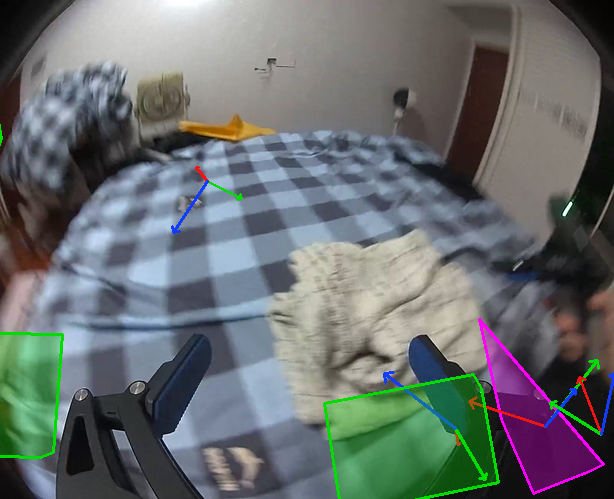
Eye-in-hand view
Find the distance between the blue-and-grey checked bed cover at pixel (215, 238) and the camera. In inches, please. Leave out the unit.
16.6
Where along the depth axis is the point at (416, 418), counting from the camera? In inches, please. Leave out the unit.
8.9
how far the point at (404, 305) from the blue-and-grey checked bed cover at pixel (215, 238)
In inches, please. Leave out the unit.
13.7
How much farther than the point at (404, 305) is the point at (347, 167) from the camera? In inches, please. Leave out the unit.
19.6
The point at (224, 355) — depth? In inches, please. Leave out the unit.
10.4
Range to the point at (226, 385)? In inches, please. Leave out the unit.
9.3
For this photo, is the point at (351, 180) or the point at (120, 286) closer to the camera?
point at (120, 286)
